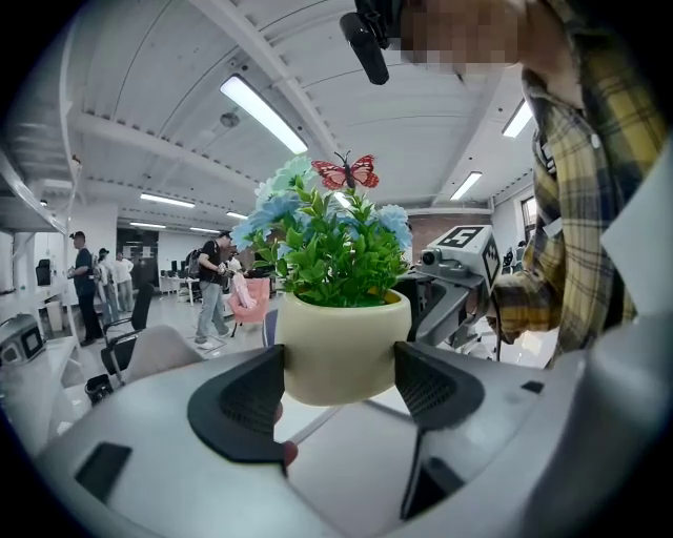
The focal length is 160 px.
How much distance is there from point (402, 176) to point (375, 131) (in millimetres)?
1520

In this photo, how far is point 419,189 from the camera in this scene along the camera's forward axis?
3.77m

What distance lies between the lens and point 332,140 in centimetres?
231.2

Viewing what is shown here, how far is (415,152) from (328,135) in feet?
5.25

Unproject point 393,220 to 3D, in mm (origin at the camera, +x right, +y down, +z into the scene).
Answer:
(45, -40, 123)

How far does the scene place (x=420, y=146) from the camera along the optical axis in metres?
2.17

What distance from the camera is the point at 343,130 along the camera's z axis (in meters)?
2.07

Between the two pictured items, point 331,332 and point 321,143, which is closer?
point 331,332

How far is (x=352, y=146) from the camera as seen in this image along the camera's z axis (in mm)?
2456

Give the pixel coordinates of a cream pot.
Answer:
(343,346)

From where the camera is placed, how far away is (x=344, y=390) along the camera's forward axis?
7.5 centimetres

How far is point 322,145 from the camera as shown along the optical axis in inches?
96.87

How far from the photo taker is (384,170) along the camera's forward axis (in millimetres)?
3138

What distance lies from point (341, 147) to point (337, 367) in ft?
10.96

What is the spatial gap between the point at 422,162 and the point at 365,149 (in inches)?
46.40

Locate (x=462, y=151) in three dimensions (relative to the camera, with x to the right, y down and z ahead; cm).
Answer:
(218.9, -207.5, 199.5)

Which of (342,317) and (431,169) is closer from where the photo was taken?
(342,317)

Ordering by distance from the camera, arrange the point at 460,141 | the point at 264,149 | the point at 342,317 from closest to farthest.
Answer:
the point at 342,317, the point at 460,141, the point at 264,149
